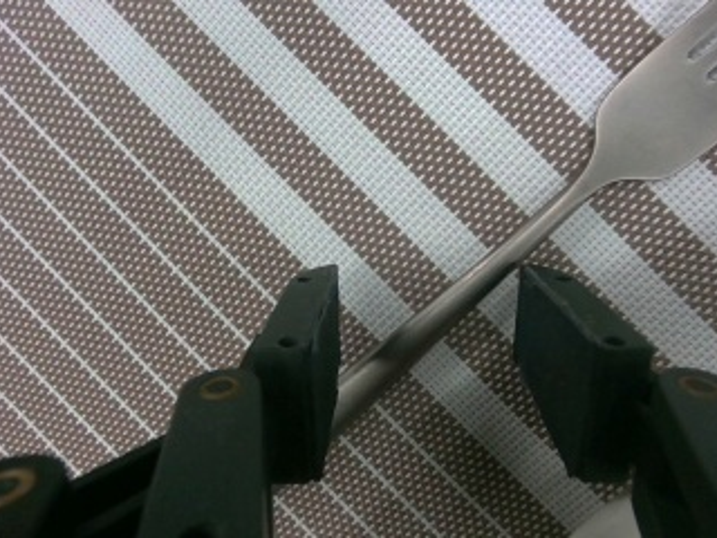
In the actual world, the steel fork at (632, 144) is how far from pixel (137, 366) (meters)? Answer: 0.134
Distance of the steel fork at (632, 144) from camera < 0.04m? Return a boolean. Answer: false
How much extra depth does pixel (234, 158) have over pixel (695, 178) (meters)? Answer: 0.020
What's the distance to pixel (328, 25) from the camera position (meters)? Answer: 0.114
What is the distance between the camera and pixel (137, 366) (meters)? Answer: 0.133
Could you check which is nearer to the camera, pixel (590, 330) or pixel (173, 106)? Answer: pixel (590, 330)
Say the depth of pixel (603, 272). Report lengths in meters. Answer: 0.108
